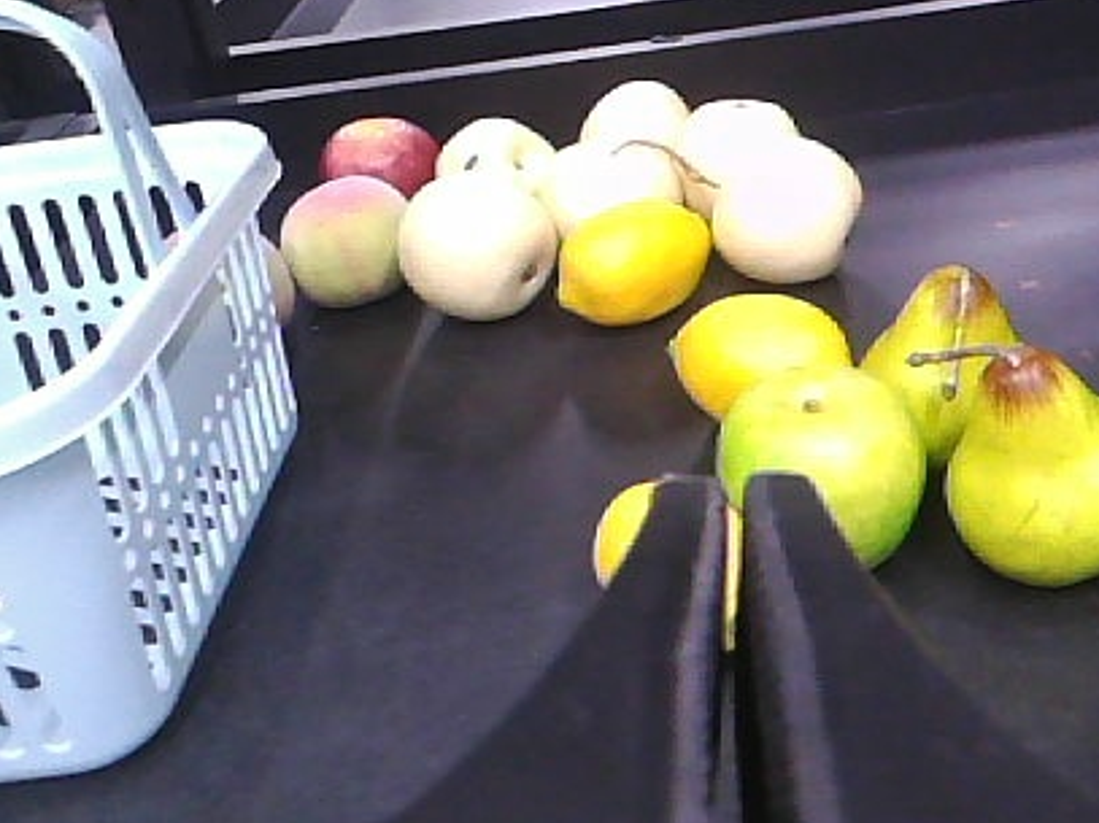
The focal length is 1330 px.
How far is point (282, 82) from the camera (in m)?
1.044
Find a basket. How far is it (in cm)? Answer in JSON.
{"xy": [85, 406], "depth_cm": 41.3}
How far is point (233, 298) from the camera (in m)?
0.572
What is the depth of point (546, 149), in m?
0.836
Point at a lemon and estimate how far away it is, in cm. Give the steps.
Location: (630, 268)
Endpoints: (560, 263), (706, 263)
Span in pixels = 706 − 560 = 146 px
Real span ≈ 7.9 cm
Depth = focal length × real span ÷ span in pixels = 1330 × 7.9 ÷ 146 = 72.0 cm
